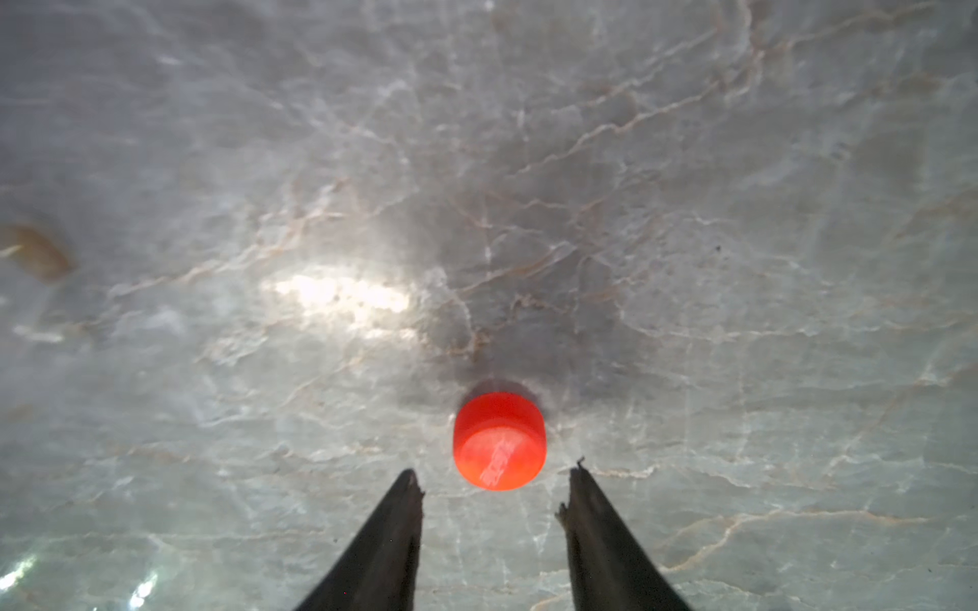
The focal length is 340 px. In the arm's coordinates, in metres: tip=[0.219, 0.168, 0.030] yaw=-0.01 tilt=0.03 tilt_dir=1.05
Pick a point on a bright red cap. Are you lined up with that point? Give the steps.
Bright red cap: at (499, 441)
Where the gripper would land: (493, 466)
Offset right in the image ≈ 0.001 m
Offset up in the image ≈ 0.008 m
Image right, in the arm's axes = (cos(yaw), sin(yaw)) = (cos(-0.01), sin(-0.01)) = (1.000, -0.010)
Image up, in the arm's axes = (-sin(yaw), cos(yaw)) = (0.010, 1.000)
Move = offset right × image right + offset up × image up = 0.001 × (1.000, -0.010) + 0.008 × (0.010, 1.000) = (0.001, 0.008) m
Target = tip + move = (0.219, 0.168) + (0.001, 0.008) = (0.220, 0.176) m
Length of the move = √(0.001² + 0.008²) = 0.008 m
Lined up (within 0.02 m)? 0.008 < 0.02, so yes
